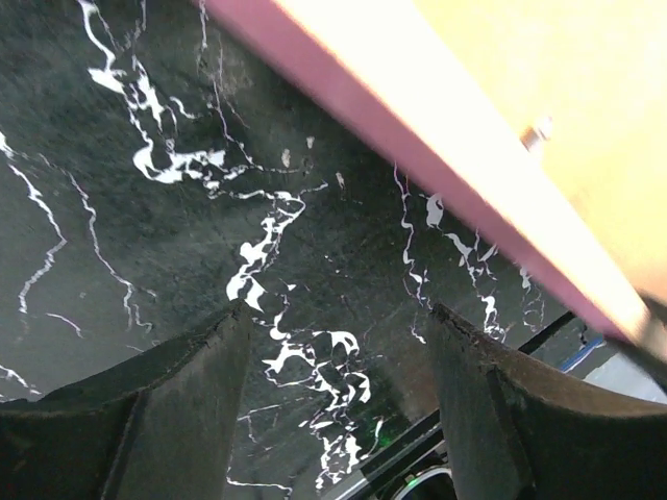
Prompt: Give a pixel on the table, and its distance along the optical axis in cm.
Response: (68, 208), 15 centimetres

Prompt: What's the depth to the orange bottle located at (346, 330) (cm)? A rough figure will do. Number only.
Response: not in frame

